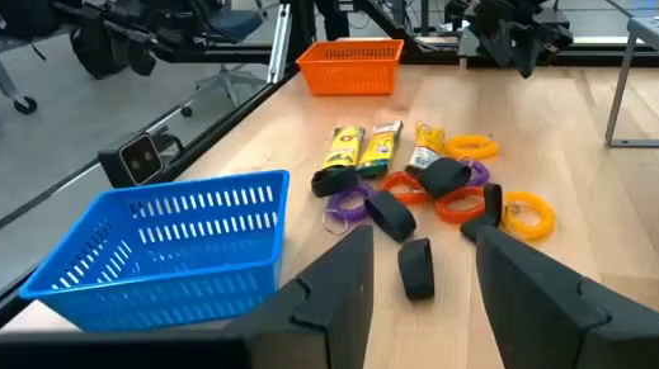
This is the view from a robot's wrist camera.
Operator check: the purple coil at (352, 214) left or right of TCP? left
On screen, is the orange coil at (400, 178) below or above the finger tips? above
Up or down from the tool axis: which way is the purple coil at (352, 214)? down
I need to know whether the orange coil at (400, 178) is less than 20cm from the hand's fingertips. no
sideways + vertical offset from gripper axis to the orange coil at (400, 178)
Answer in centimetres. left 0.2cm, then down 9.5cm
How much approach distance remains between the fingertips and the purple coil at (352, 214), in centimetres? 23.5cm
